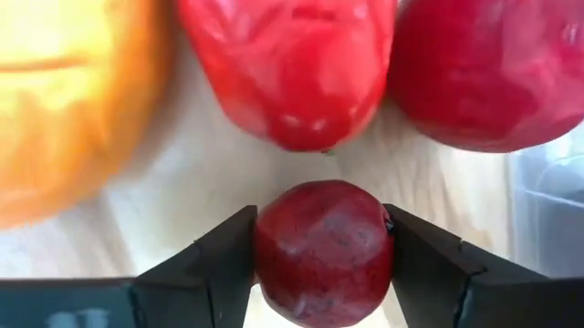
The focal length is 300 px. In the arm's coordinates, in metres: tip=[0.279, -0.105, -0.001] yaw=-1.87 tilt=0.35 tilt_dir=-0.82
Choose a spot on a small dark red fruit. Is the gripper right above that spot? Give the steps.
Small dark red fruit: pixel (323, 251)
Where the gripper would land: (321, 218)
Offset right in the picture ≈ -0.006 m
Offset up in the picture ≈ -0.003 m
Picture right, in the arm's axes = (cos(yaw), sin(yaw)) = (cos(-1.87), sin(-1.87)) = (-0.295, -0.956)
Picture up, in the arm's axes = (-sin(yaw), cos(yaw)) = (0.956, -0.295)
Move = offset right · picture right + offset up · picture up = -0.006 · (-0.295, -0.956) + (-0.003) · (0.956, -0.295) = (-0.001, 0.007) m
Target = tip + move = (0.279, -0.105) + (-0.001, 0.007) = (0.278, -0.098) m
Distance to move = √((-0.001)² + 0.007²) = 0.007 m
Lined up (within 0.02 m)? 0.007 < 0.02, so yes
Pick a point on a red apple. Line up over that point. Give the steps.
Red apple: pixel (489, 74)
Where the gripper would land: (321, 218)
Offset right in the picture ≈ 0.039 m
Offset up in the picture ≈ 0.047 m
Picture right, in the arm's axes = (cos(yaw), sin(yaw)) = (cos(-1.87), sin(-1.87)) = (-0.295, -0.956)
Picture up, in the arm's axes = (-sin(yaw), cos(yaw)) = (0.956, -0.295)
Move = offset right · picture right + offset up · picture up = 0.039 · (-0.295, -0.956) + 0.047 · (0.956, -0.295) = (0.033, -0.051) m
Target = tip + move = (0.279, -0.105) + (0.033, -0.051) = (0.312, -0.156) m
Distance to move = √(0.033² + (-0.051)²) = 0.061 m
Lined up to begin with (within 0.02 m)? 0.061 ≥ 0.02, so no
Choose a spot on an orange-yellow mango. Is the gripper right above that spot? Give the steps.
Orange-yellow mango: pixel (74, 100)
Where the gripper would land: (321, 218)
Offset right in the picture ≈ -0.066 m
Offset up in the picture ≈ 0.037 m
Picture right, in the arm's axes = (cos(yaw), sin(yaw)) = (cos(-1.87), sin(-1.87)) = (-0.295, -0.956)
Picture up, in the arm's axes = (-sin(yaw), cos(yaw)) = (0.956, -0.295)
Move = offset right · picture right + offset up · picture up = -0.066 · (-0.295, -0.956) + 0.037 · (0.956, -0.295) = (0.055, 0.052) m
Target = tip + move = (0.279, -0.105) + (0.055, 0.052) = (0.334, -0.053) m
Distance to move = √(0.055² + 0.052²) = 0.076 m
Lined up (within 0.02 m)? 0.076 ≥ 0.02, so no
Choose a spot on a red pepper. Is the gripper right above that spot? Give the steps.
Red pepper: pixel (292, 67)
Where the gripper would land: (321, 218)
Offset right in the picture ≈ -0.016 m
Offset up in the picture ≈ 0.045 m
Picture right, in the arm's axes = (cos(yaw), sin(yaw)) = (cos(-1.87), sin(-1.87)) = (-0.295, -0.956)
Picture up, in the arm's axes = (-sin(yaw), cos(yaw)) = (0.956, -0.295)
Move = offset right · picture right + offset up · picture up = -0.016 · (-0.295, -0.956) + 0.045 · (0.956, -0.295) = (0.048, 0.002) m
Target = tip + move = (0.279, -0.105) + (0.048, 0.002) = (0.327, -0.103) m
Distance to move = √(0.048² + 0.002²) = 0.048 m
Lined up (within 0.02 m)? 0.048 ≥ 0.02, so no
